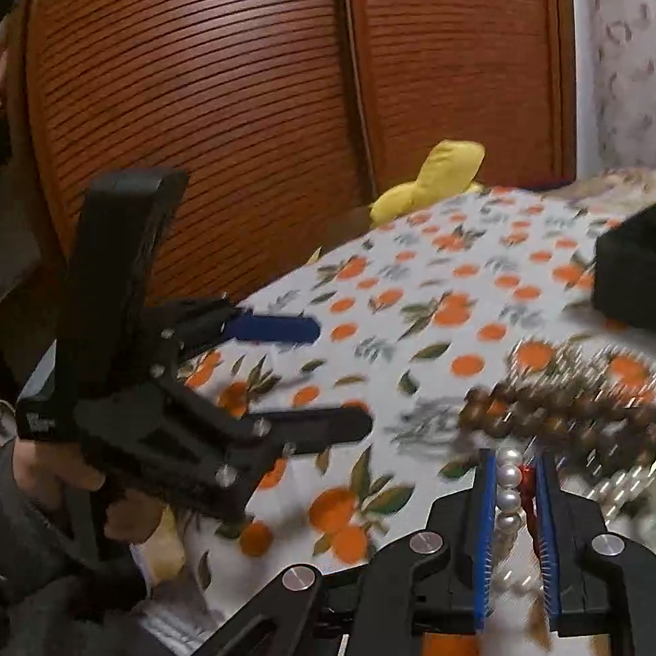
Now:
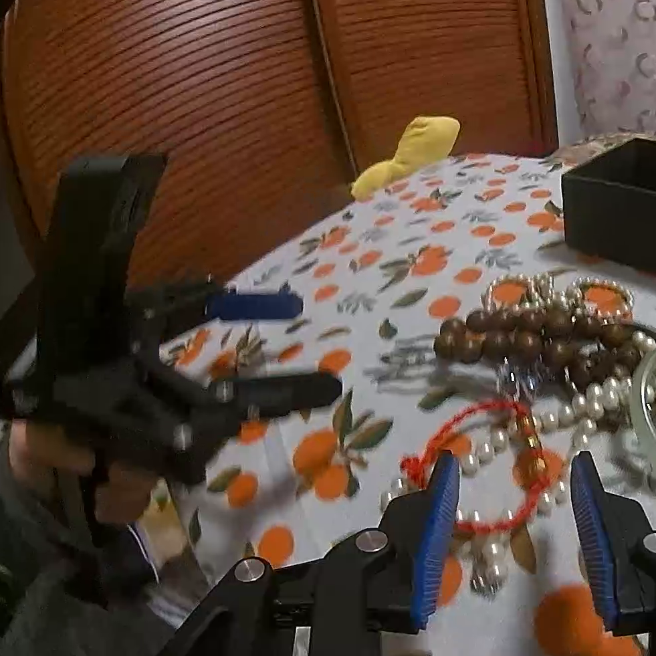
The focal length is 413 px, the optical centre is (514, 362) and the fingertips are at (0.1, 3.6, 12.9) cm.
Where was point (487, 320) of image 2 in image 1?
[513, 394]
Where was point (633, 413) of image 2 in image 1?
[653, 502]
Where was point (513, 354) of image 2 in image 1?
[540, 434]
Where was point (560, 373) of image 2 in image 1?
[586, 456]
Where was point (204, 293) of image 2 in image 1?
[219, 314]
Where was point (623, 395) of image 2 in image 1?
[646, 485]
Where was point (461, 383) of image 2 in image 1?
[483, 454]
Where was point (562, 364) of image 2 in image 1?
[588, 447]
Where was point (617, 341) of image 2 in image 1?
[641, 424]
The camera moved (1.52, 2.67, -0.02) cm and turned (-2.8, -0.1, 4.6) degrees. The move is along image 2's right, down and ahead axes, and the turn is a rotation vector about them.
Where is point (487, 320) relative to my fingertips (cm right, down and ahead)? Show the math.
Match in image 1: (513, 394)
Lens distortion: small
With the camera's turn undone = (513, 394) rotated by (2.8, 0.1, -4.6) degrees = (515, 374)
Shift in y = 374 - 320 = 54 px
Pixels from centre = 374 - 362 = 12 px
Depth = (focal length · move down - pixels from centre · move ahead) / shift = (413 · 2.67 - 12 · (-0.02)) / 54 = (1102.71 - (-0.24)) / 54 = 1102.95 / 54 = 20.4 cm
Right of the camera = (x - centre x) · depth / focal length = (487 - 514) · 20.4 / 413 = -1.3 cm
Down from the camera = (y - centre y) · depth / focal length = (320 - 362) · 20.4 / 413 = -2.1 cm
From the fingertips = (right, down, depth) - fingertips = (-1.3, -2.1, 20.4) - (0.1, 3.6, 12.9) = (-1.4, -5.7, 7.5) cm
Would the fingertips close on that exact spot? no
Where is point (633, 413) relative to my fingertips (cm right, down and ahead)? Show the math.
Match in image 1: (653, 502)
Lens distortion: too large to triangulate
Depth ≈ 15.7 cm
Right of the camera ≈ 4.7 cm
Down from the camera ≈ 2.0 cm
From the fingertips = (right, down, depth) - fingertips = (4.7, 2.0, 15.7) - (0.1, 3.6, 12.9) = (4.6, -1.6, 2.8) cm
Would the fingertips close on that exact spot? no
